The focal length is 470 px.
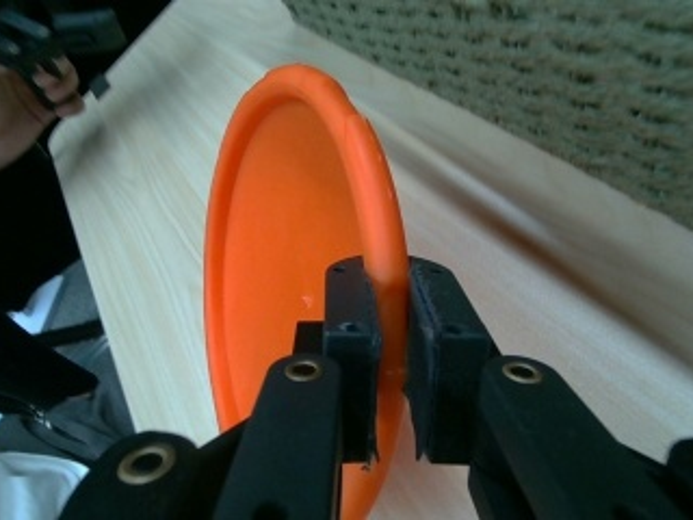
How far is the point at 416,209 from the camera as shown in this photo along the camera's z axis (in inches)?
9.04

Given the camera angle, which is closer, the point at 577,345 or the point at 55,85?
the point at 577,345

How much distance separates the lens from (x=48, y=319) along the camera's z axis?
159.6 centimetres

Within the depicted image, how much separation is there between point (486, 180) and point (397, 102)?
8.2cm

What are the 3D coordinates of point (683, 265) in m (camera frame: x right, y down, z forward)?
(0.117, 0.002, 0.164)

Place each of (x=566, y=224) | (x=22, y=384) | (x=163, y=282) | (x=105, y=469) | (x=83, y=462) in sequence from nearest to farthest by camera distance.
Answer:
(x=105, y=469)
(x=566, y=224)
(x=163, y=282)
(x=83, y=462)
(x=22, y=384)

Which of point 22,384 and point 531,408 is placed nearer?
point 531,408

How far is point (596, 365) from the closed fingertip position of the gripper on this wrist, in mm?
100

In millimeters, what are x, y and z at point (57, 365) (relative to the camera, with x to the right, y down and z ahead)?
(-343, 125, 549)

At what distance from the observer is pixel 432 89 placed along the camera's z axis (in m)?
0.255

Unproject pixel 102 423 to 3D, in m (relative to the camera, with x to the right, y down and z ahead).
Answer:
(-0.201, 0.135, 0.383)

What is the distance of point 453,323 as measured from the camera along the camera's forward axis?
0.251ft

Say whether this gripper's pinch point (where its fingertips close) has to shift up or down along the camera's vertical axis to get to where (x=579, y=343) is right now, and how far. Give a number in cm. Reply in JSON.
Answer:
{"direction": "down", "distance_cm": 2.3}

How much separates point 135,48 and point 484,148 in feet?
1.474

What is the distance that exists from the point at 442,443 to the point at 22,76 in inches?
18.17

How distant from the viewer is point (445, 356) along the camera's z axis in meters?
0.073

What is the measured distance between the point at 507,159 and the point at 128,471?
20.4cm

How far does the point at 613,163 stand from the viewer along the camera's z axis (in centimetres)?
17.4

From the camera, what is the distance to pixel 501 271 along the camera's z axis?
19.5cm

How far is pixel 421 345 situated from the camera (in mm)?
80

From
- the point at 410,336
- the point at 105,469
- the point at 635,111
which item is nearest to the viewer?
the point at 105,469

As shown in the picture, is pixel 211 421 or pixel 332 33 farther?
pixel 332 33

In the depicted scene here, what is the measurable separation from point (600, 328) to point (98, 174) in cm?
41.5

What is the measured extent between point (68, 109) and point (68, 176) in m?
0.066

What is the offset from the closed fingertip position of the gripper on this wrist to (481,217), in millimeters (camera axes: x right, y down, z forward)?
(53, -25, 98)

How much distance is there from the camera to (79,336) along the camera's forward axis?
4.641 ft

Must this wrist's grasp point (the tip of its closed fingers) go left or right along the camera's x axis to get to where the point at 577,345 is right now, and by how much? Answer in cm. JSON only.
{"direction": "right", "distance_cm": 7.6}
